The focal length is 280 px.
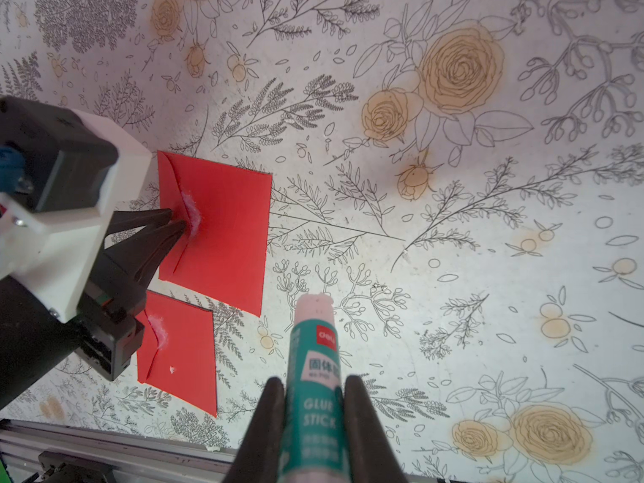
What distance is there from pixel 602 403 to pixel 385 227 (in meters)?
0.150

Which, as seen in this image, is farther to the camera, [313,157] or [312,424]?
[313,157]

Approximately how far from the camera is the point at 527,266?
16.1cm

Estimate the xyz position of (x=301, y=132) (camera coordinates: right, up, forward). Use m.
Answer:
(-0.014, 0.066, 0.181)

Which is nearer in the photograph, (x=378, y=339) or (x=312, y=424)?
(x=312, y=424)

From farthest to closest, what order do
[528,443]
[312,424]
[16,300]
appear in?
1. [528,443]
2. [16,300]
3. [312,424]

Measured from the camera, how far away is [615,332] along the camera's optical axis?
156 mm

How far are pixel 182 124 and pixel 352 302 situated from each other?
0.175 meters

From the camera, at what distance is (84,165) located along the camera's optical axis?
10.4 cm

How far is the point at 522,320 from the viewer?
169 mm

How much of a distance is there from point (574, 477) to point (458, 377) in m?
0.084

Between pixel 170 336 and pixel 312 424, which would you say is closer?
pixel 312 424

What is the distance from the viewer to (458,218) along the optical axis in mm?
165

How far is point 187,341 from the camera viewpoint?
0.858 feet

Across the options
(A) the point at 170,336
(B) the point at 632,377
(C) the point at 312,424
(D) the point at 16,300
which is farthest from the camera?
(A) the point at 170,336

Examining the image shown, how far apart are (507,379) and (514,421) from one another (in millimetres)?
28

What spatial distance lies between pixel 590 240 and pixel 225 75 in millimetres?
231

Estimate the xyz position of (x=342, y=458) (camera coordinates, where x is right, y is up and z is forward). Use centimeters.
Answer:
(0.5, -4.6, 6.6)

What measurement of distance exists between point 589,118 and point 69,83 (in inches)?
14.52

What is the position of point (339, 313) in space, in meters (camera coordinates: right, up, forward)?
(0.012, -0.048, 0.205)

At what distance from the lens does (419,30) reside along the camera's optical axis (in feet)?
0.484

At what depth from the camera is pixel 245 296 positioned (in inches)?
9.00

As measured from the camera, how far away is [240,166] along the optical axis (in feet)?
0.659
